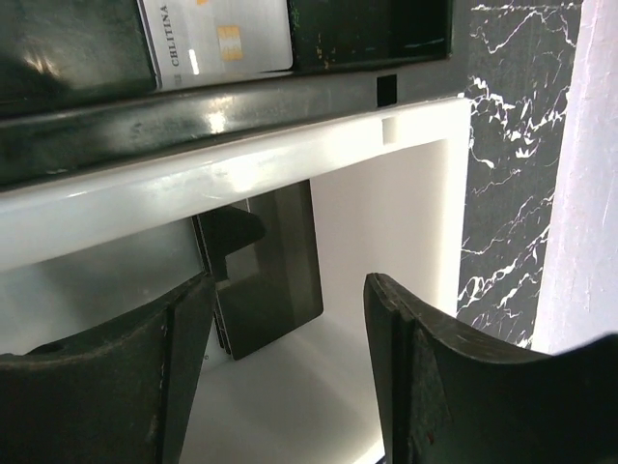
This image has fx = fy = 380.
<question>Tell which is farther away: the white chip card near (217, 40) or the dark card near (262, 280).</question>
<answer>the dark card</answer>
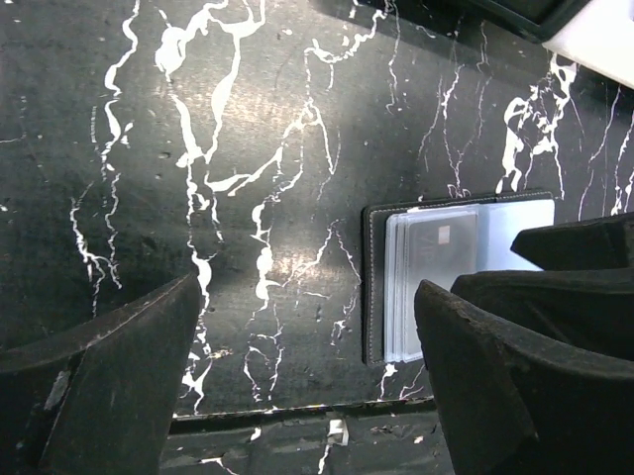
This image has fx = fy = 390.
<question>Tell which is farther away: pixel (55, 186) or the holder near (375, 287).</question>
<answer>the holder near (375, 287)</answer>
